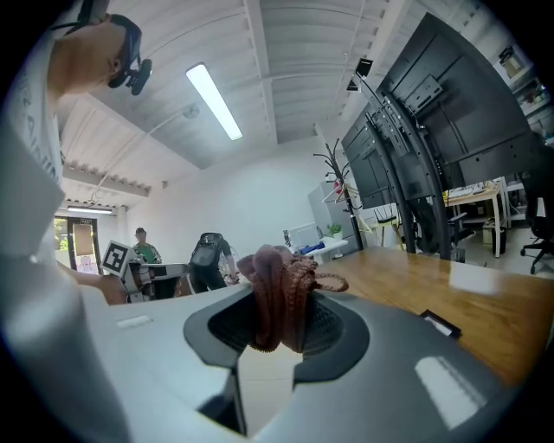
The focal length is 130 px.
Input: depth from camera for the spot at pixel column 191, row 248
Output: 2.43m
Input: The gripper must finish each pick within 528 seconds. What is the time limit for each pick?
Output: Each pick must be finished within 528 seconds.
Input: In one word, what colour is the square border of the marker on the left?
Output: Black
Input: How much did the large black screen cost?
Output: I can't tell its price from the photo.
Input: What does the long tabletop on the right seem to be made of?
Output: It seems to be made of wood.
